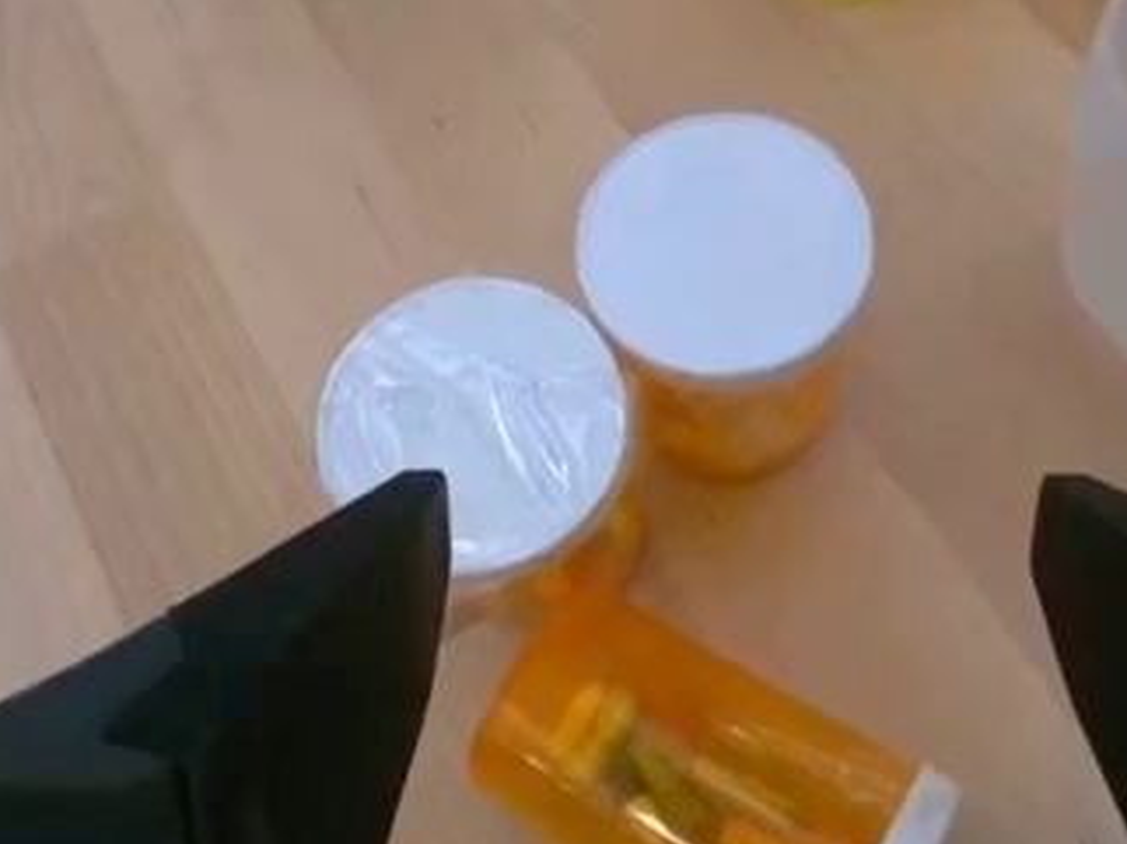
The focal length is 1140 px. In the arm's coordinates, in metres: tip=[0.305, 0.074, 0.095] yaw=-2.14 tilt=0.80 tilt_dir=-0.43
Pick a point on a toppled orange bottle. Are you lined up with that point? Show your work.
Toppled orange bottle: at (743, 814)
Where the gripper would land if it went straight down: (794, 690)
Offset right in the picture ~ -0.008 m
Offset up in the picture ~ -0.023 m
Picture right, in the arm's axes = (cos(yaw), sin(yaw)) = (cos(-2.14), sin(-2.14)) = (-0.539, -0.842)
Picture up, in the arm's axes = (-sin(yaw), cos(yaw)) = (0.842, -0.539)
Move = offset right * picture right + offset up * picture up = -0.008 * (-0.539, -0.842) + (-0.023) * (0.842, -0.539) = (-0.015, 0.019) m
Target = tip + move = (0.305, 0.074) + (-0.015, 0.019) = (0.290, 0.093) m
Distance to move = sqrt((-0.015)**2 + 0.019**2) = 0.024 m
Lined up (within 0.02 m)? 0.024 >= 0.02, so no
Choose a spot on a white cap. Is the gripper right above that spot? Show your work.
White cap: at (729, 215)
Where the gripper would land if it went straight down: (794, 690)
Offset right in the picture ~ -0.005 m
Offset up in the picture ~ 0.058 m
Picture right, in the arm's axes = (cos(yaw), sin(yaw)) = (cos(-2.14), sin(-2.14)) = (-0.539, -0.842)
Picture up, in the arm's axes = (-sin(yaw), cos(yaw)) = (0.842, -0.539)
Move = offset right * picture right + offset up * picture up = -0.005 * (-0.539, -0.842) + 0.058 * (0.842, -0.539) = (0.052, -0.027) m
Target = tip + move = (0.305, 0.074) + (0.052, -0.027) = (0.357, 0.047) m
Distance to move = sqrt(0.052**2 + (-0.027)**2) = 0.059 m
Lined up (within 0.02 m)? 0.059 >= 0.02, so no
